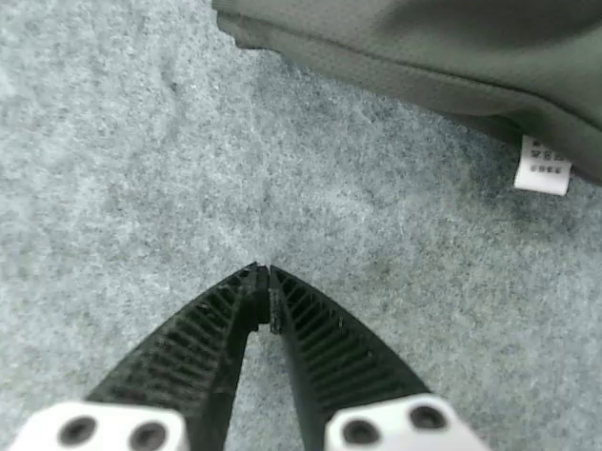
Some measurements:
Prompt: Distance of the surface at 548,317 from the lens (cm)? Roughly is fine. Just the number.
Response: 14

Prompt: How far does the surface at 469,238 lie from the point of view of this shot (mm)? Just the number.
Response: 142

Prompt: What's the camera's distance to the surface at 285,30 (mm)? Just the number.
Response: 98

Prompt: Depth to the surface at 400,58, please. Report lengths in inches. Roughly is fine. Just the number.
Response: 4

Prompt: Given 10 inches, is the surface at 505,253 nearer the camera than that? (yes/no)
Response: Yes.

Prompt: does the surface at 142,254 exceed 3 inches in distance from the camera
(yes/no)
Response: Yes.

